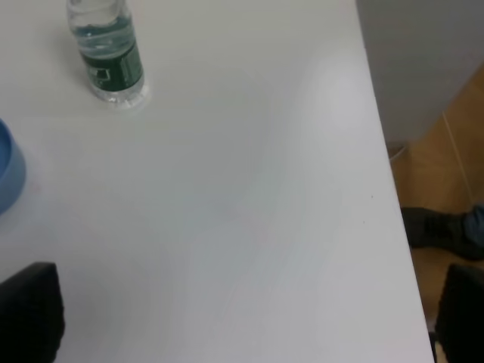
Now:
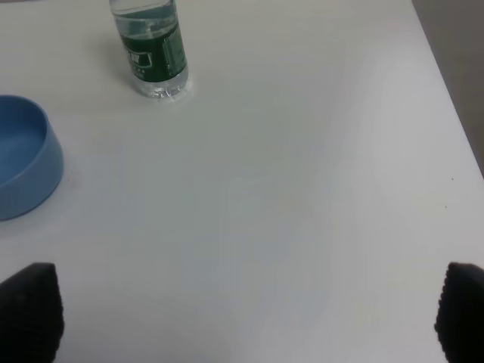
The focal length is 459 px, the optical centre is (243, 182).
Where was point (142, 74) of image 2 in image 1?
[100, 84]
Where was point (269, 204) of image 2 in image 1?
[216, 215]
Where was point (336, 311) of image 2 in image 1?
[268, 312]
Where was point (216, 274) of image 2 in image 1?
[168, 280]
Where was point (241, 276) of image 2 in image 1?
[190, 282]
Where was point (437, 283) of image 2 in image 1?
[349, 288]
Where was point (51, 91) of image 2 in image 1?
[8, 90]
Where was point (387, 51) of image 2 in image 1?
[329, 63]
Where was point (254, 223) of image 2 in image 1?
[202, 233]
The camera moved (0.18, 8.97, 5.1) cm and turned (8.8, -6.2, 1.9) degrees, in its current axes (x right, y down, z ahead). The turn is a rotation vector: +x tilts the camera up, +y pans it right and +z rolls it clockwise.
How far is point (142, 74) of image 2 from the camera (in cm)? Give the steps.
Match in image 1: (100, 84)
Lens distortion: small
With the camera's turn undone = (100, 84) rotated by (-8.8, 6.2, -1.9) degrees = (153, 161)
Disparity in y = 161 - 74 = 87 px
Pixels from centre = 161 - 182 = -21 px
Depth = (focal length * move down - pixels from centre * move ahead) / disparity = (459 * 8.97 - (-21) * 5.1) / 87 = (4117.23 - (-107.1)) / 87 = 4224.33 / 87 = 48.6 cm
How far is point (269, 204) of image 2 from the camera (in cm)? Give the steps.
Match in image 1: (216, 215)
Lens distortion: small
With the camera's turn undone = (216, 215) rotated by (-8.8, 6.2, -1.9) degrees = (268, 287)
Disparity in y = 287 - 204 = 83 px
Pixels from centre = 287 - 182 = 105 px
Depth = (focal length * move down - pixels from centre * move ahead) / disparity = (459 * 8.97 - 105 * 5.1) / 83 = (4117.23 - 535.5) / 83 = 3581.73 / 83 = 43.2 cm
